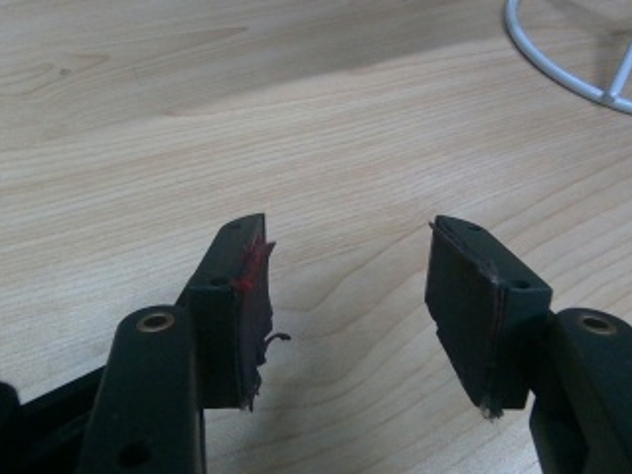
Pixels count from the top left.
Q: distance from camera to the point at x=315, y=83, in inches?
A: 8.2 in
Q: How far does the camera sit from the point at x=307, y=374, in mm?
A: 131 mm
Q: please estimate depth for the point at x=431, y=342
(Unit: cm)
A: 14.0 cm
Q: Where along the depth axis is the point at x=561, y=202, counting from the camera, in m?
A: 0.177 m
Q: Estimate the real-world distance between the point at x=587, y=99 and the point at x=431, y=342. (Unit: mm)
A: 161 mm
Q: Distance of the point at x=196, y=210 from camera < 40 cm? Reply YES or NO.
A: YES
